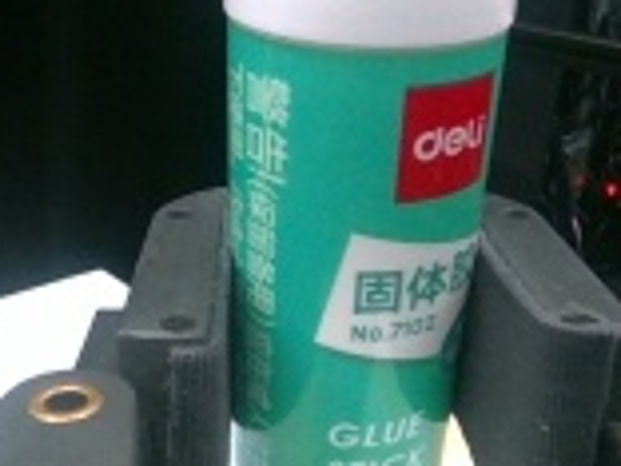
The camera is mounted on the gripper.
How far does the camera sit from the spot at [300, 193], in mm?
roughly 77 mm
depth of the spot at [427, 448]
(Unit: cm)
roughly 9 cm
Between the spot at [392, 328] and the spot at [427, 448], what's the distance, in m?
roughly 0.02 m
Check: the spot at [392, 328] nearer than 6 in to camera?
yes
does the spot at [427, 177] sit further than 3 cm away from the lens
yes
